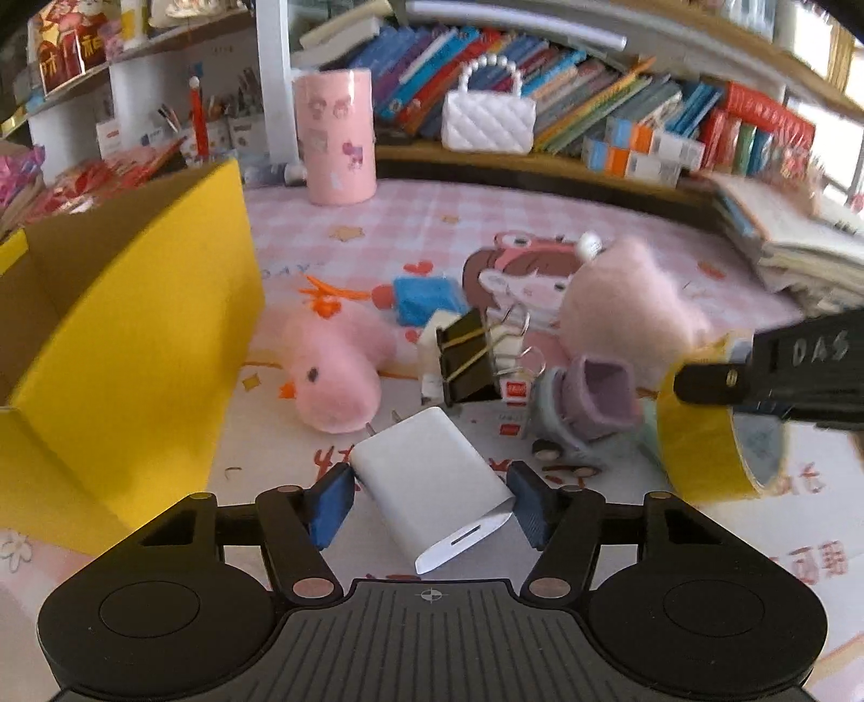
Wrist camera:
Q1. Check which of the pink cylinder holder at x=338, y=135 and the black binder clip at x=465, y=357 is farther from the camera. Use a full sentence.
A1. Looking at the pink cylinder holder at x=338, y=135 and the black binder clip at x=465, y=357, the one further back is the pink cylinder holder.

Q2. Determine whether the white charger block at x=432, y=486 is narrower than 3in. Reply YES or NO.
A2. YES

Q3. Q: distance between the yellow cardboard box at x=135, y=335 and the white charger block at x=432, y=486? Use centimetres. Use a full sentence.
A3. In the real scene, the yellow cardboard box at x=135, y=335 and the white charger block at x=432, y=486 are separated by 12.6cm, point to point.

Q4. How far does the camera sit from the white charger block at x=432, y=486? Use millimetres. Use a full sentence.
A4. The range from the camera to the white charger block at x=432, y=486 is 129mm.

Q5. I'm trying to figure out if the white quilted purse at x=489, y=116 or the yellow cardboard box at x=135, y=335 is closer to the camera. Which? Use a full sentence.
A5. For the white quilted purse at x=489, y=116 versus the yellow cardboard box at x=135, y=335, closer to the camera is the yellow cardboard box.

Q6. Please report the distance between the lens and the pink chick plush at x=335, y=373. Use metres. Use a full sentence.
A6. The camera sees the pink chick plush at x=335, y=373 at a depth of 0.187m.

